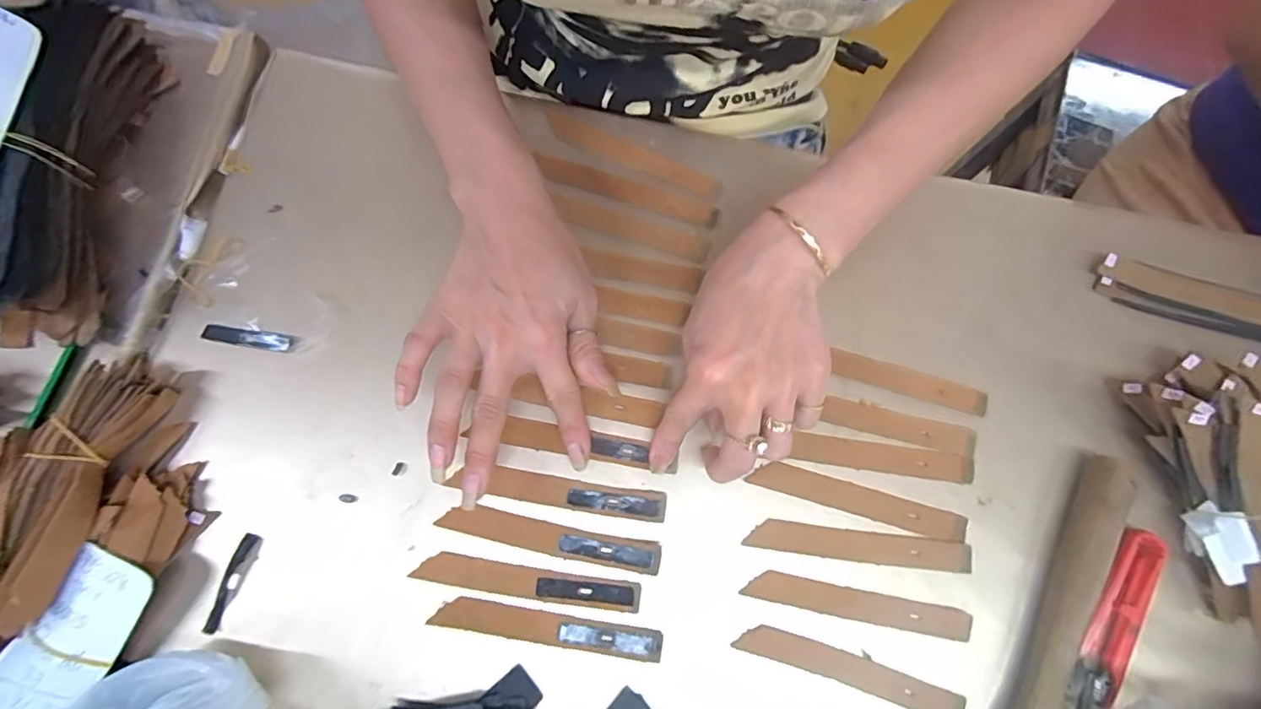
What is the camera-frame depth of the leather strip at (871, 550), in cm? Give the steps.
Opposite edges: (749, 532), (972, 560)
Physical size parallel to the image plane ~ 12.9 cm
Apparent size = sqrt((972 - 749)**2 + (560 - 532)**2) = 225 px
Focal length ~ 540 px
Depth = focal length * physical size / apparent size = 540 * 12.9 / 225 = 31.0 cm
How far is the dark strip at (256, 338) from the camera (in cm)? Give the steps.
Opposite edges: (202, 331), (297, 345)
Physical size parallel to the image plane ~ 6.0 cm
Apparent size = sqrt((297 - 202)**2 + (345 - 331)**2) = 96 px
Depth = focal length * physical size / apparent size = 540 * 6.0 / 96 = 33.8 cm
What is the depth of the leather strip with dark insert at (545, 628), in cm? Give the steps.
Opposite edges: (439, 610), (662, 648)
Physical size parallel to the image plane ~ 12.4 cm
Apparent size = sqrt((662 - 439)**2 + (648 - 610)**2) = 226 px
Depth = focal length * physical size / apparent size = 540 * 12.4 / 226 = 29.6 cm
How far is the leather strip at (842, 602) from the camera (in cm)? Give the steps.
Opposite edges: (748, 583), (970, 628)
Physical size parallel to the image plane ~ 12.7 cm
Apparent size = sqrt((970 - 748)**2 + (628 - 583)**2) = 227 px
Depth = focal length * physical size / apparent size = 540 * 12.7 / 227 = 30.2 cm
